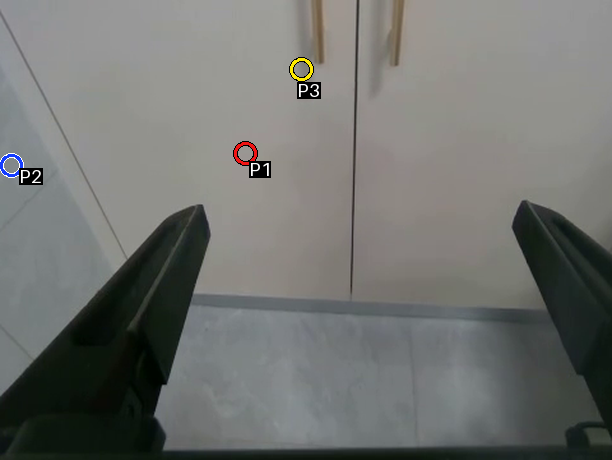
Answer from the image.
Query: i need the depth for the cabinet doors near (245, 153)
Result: 56.3cm
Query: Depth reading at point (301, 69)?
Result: 47.6cm
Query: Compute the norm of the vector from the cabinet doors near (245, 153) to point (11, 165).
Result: 28.6cm
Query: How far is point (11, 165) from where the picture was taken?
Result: 53.9cm
